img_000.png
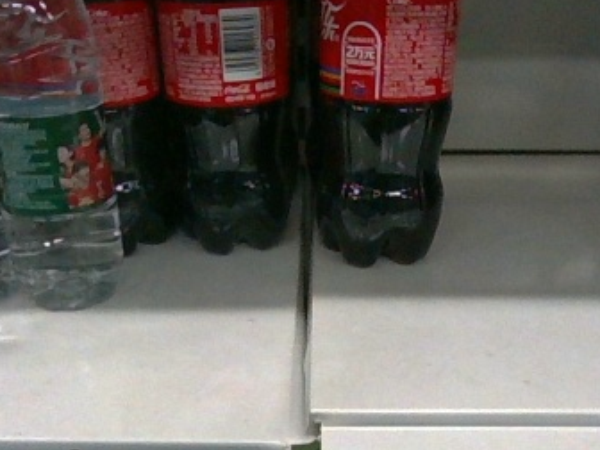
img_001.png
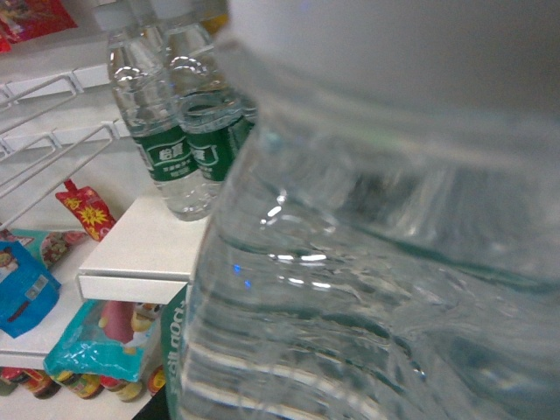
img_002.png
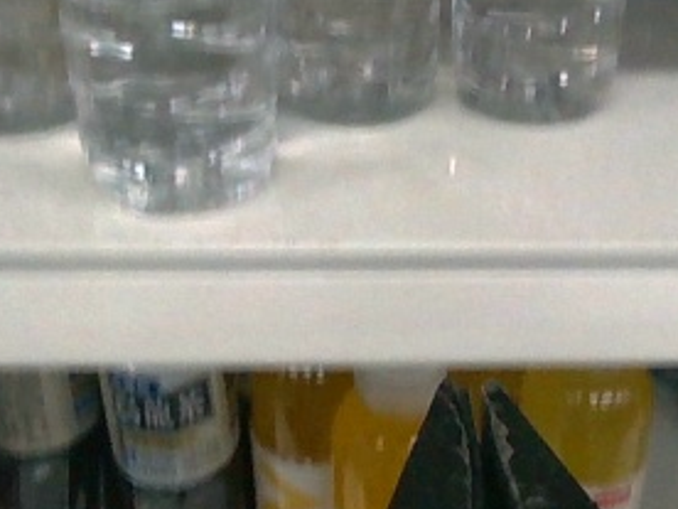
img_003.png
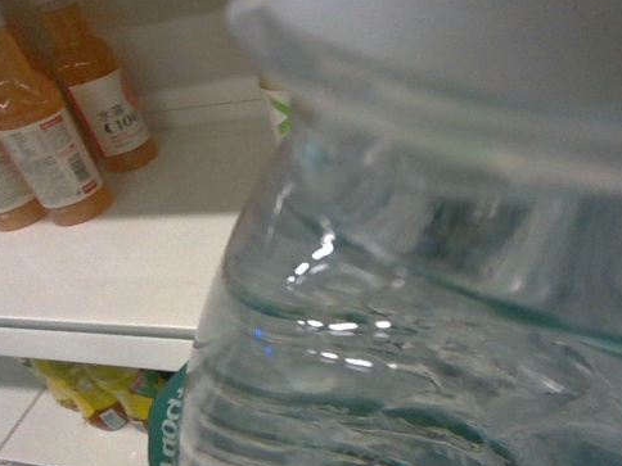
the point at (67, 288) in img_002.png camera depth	0.293 metres
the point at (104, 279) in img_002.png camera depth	0.293 metres
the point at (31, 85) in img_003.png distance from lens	0.471 metres
